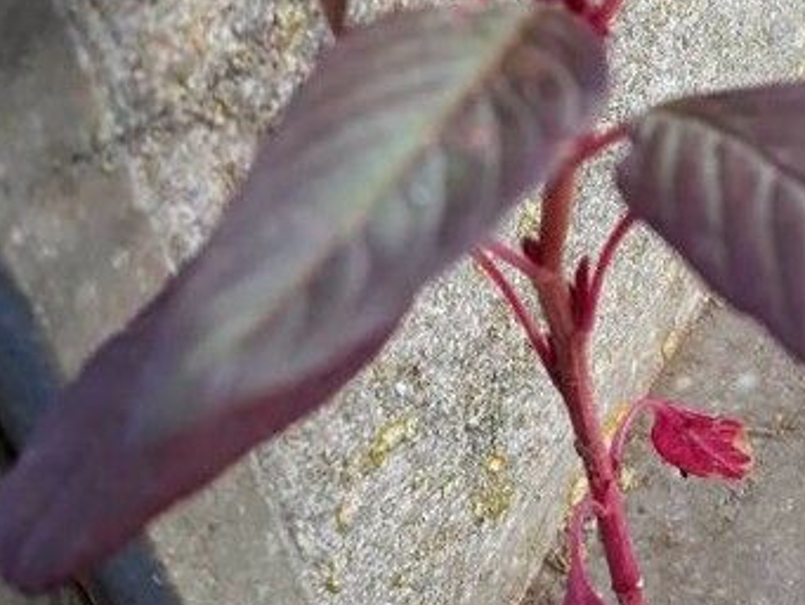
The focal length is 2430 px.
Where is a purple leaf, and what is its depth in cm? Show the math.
Location: (303, 265)
Edges: (1, 568), (563, 10)
Size in the image = √((563 − 1)² + (568 − 10)²) = 792 px
True size ≈ 8.6 cm
Distance = focal length × true size / size in the image = 2430 × 8.6 / 792 = 26.4 cm
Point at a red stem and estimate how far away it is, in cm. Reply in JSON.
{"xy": [610, 514], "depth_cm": 36.0}
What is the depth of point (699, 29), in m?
0.47
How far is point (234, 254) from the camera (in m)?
0.26
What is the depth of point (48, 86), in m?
0.31
